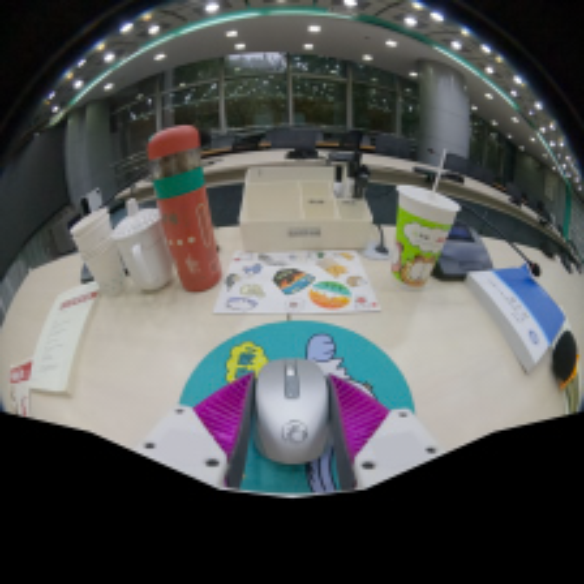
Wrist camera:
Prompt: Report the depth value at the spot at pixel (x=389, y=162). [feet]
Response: 4.6 ft

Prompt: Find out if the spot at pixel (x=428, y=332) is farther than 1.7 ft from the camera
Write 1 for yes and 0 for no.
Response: 0

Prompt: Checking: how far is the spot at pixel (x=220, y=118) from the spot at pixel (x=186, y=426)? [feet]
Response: 16.6 ft

